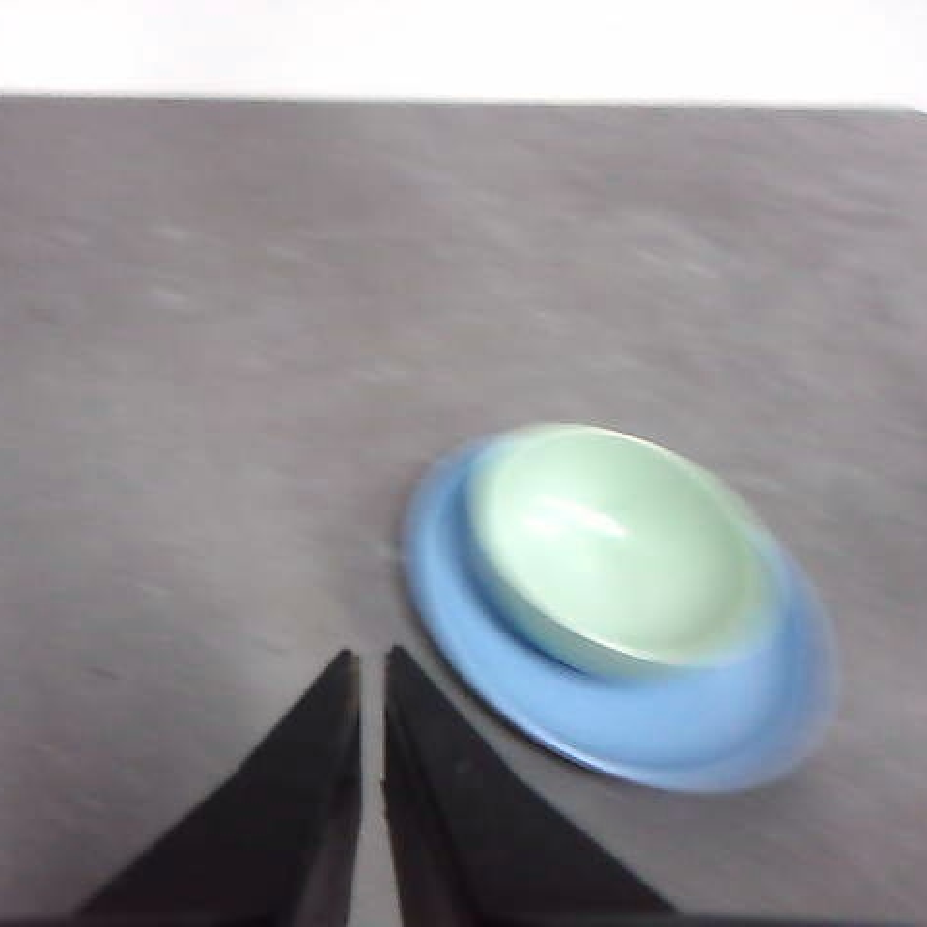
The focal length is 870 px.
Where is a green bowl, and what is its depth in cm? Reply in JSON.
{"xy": [615, 551], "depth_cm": 46.9}
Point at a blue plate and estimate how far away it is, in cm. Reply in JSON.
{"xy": [721, 729], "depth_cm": 40.2}
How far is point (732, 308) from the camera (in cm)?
67.7
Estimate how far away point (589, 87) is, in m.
0.886
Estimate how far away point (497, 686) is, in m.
0.399
